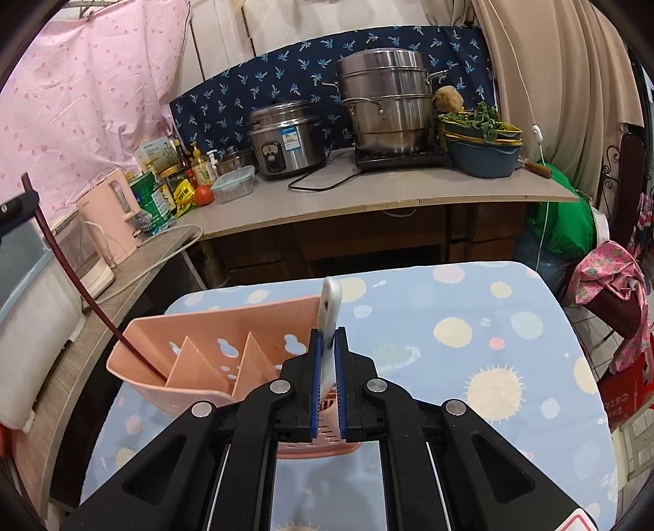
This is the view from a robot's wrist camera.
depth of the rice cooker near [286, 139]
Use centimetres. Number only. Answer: 71.5
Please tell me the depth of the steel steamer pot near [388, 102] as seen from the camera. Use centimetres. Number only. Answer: 54.5
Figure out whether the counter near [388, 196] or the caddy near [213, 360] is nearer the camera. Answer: caddy
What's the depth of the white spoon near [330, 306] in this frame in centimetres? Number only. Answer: 10.3
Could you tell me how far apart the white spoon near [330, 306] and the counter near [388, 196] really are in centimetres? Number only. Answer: 48.6
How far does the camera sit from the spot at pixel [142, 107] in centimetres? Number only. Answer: 68.1
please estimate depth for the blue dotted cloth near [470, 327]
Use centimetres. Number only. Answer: 26.6
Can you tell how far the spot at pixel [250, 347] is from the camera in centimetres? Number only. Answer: 16.8
